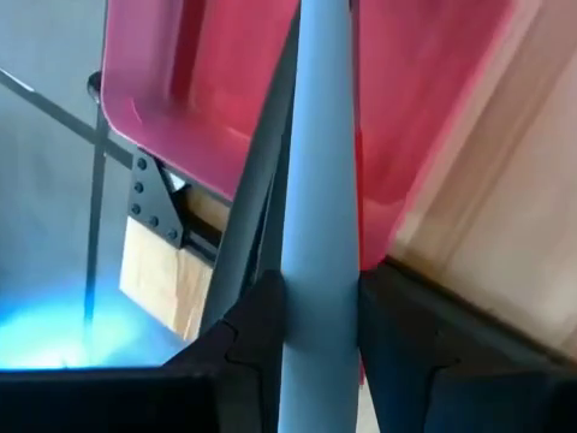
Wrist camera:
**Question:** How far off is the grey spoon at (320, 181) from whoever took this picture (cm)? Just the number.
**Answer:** 10.5

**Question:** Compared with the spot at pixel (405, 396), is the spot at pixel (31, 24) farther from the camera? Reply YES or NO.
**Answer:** YES

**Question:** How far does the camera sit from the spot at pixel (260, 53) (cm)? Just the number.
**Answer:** 24.1

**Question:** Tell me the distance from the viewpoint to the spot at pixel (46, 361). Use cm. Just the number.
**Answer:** 265.4

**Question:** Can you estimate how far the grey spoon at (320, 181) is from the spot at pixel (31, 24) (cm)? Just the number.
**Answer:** 208.9

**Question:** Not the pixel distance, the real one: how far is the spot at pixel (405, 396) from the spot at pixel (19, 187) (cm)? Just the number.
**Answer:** 256.5

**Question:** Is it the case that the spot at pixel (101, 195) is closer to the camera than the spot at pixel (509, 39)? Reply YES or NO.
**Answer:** NO

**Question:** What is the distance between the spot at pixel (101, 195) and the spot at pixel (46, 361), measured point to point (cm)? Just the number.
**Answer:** 162.6

